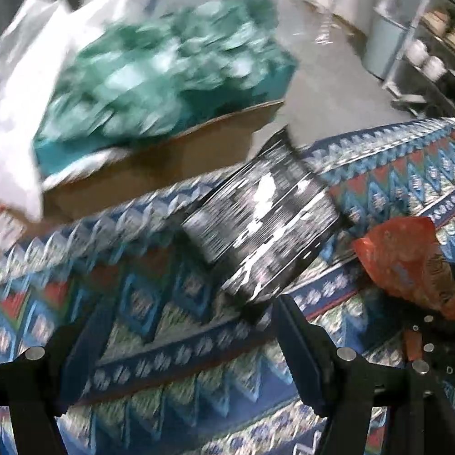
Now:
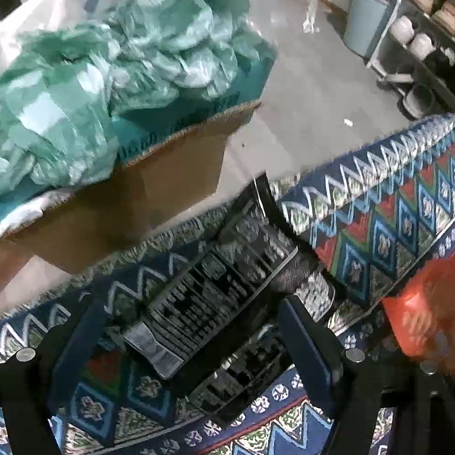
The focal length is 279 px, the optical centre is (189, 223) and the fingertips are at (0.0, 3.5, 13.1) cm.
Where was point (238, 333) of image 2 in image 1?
[266, 231]
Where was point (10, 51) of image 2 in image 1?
[83, 35]
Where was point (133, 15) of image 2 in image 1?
[193, 21]
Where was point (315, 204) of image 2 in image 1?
[322, 160]
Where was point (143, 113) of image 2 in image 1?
[194, 95]
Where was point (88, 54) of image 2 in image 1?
[157, 44]
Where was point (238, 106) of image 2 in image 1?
[265, 103]
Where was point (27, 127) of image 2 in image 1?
[109, 87]
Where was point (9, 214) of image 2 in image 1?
[73, 163]
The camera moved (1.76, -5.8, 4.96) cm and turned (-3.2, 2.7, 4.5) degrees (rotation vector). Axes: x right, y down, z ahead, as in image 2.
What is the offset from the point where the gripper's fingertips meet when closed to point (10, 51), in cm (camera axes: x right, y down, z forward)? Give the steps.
In image 1: (83, 35)
Lens distortion: too large to triangulate
Estimated depth ≈ 17.7 cm
Right of the camera ≈ -16.1 cm
Down from the camera ≈ -15.5 cm
From the fingertips = (right, down, depth) − fingertips = (-16.1, -15.5, 17.7) − (0.0, 3.5, 13.1) = (-16.1, -19.0, 4.6) cm
Between the fingers? no
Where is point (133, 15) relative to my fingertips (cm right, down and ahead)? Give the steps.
In image 1: (193, 21)
Lens distortion: too large to triangulate
Estimated depth ≈ 16.4 cm
Right of the camera ≈ -4.2 cm
Down from the camera ≈ -15.6 cm
From the fingertips = (right, down, depth) − fingertips = (-4.2, -15.6, 16.4) − (0.0, 3.5, 13.1) = (-4.2, -19.1, 3.3) cm
Between the fingers? no
